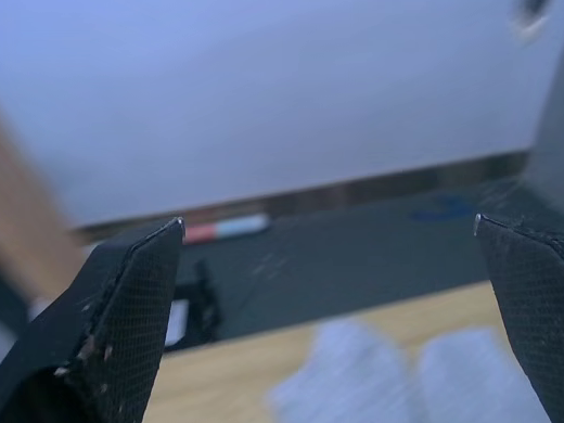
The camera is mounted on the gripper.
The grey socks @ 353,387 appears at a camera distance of 11.0 in.
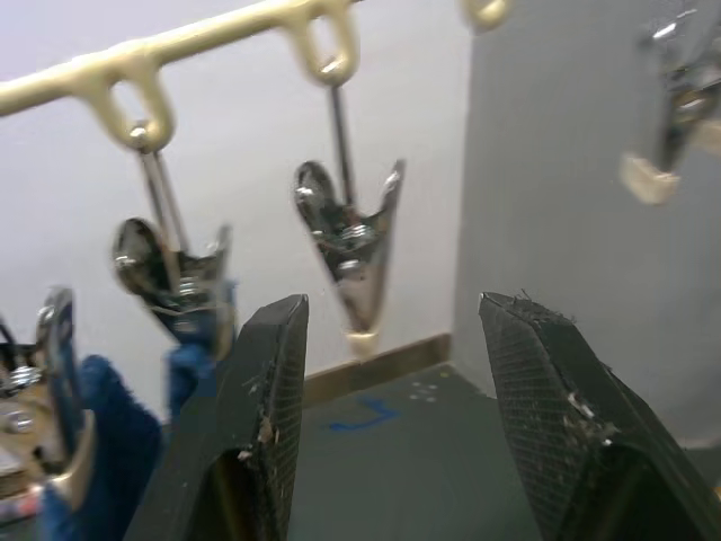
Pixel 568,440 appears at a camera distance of 2.5 in.
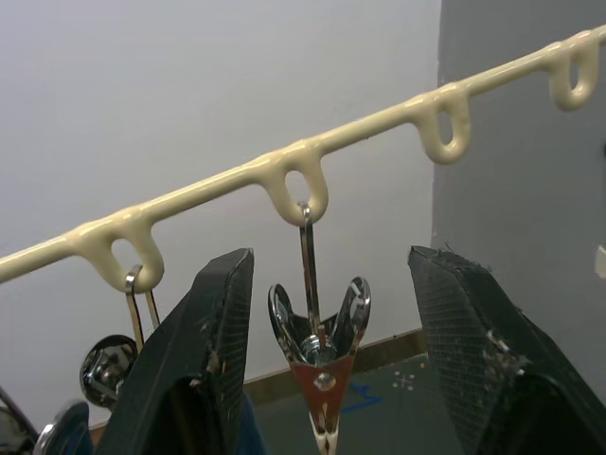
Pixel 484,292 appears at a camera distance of 2.8 in.
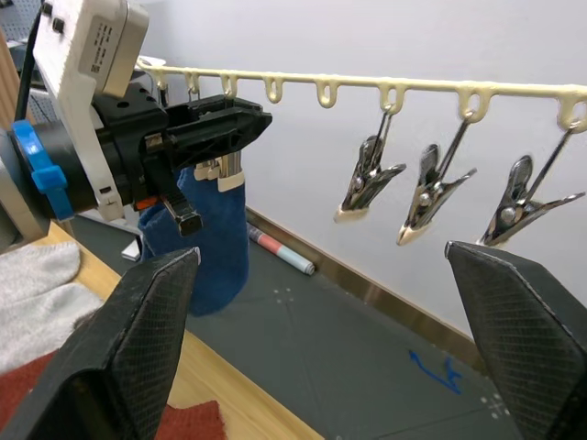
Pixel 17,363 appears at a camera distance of 11.9 in.
